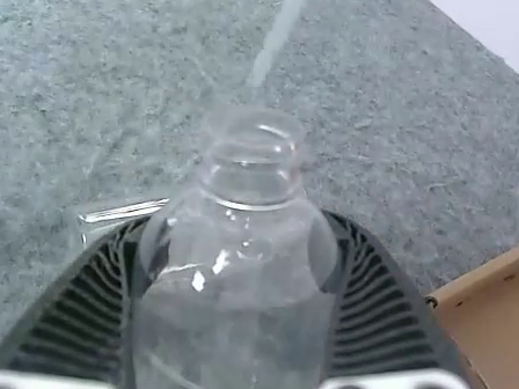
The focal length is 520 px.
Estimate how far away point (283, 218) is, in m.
0.119
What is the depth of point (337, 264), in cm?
11.0
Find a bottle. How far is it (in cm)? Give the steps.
Pixel: (236, 259)
Edge pixels: (137, 254), (338, 254)
Apparent span = 338 - 137 = 201 px
True span: about 4.2 cm
Depth = focal length * true span / apparent span = 520 * 4.2 / 201 = 10.9 cm
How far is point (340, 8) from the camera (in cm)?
47.0
